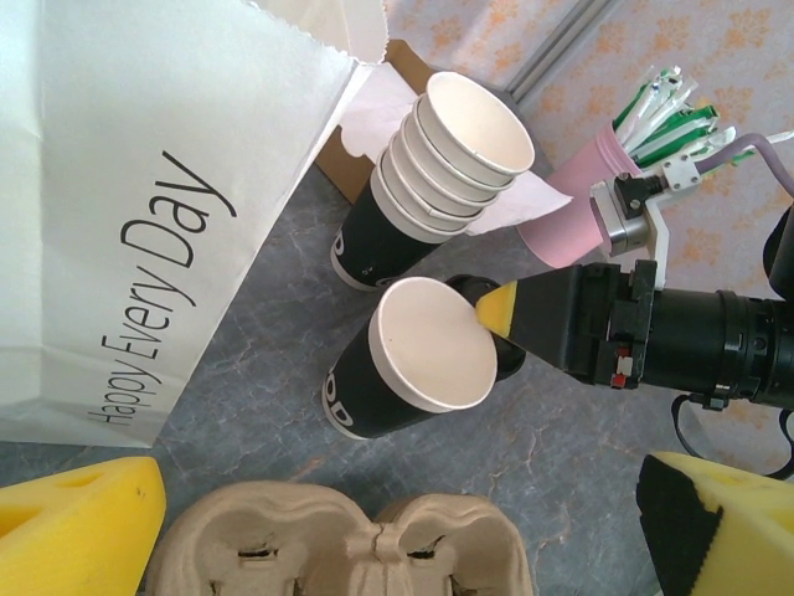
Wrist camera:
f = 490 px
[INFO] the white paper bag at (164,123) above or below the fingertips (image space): above
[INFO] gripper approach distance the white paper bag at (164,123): 4.0cm
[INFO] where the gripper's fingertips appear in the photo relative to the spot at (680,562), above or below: above
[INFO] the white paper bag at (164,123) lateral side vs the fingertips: left
